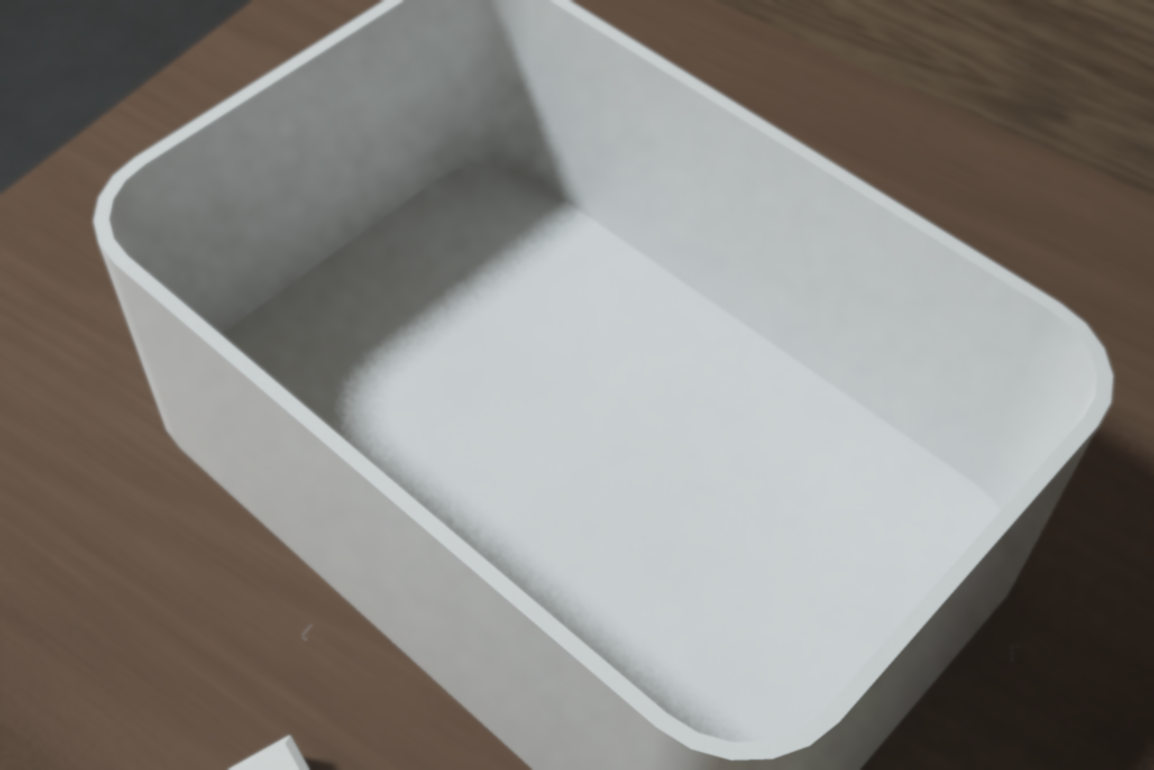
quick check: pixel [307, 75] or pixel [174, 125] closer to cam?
pixel [307, 75]
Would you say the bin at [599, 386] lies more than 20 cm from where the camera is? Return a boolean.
true
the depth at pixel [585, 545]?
about 36.7 cm
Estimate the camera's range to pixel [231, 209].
about 37.8 cm
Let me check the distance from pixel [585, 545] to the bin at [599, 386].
about 5.0 cm
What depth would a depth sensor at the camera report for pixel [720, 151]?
about 37.1 cm
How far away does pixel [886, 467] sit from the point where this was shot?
about 38.3 cm
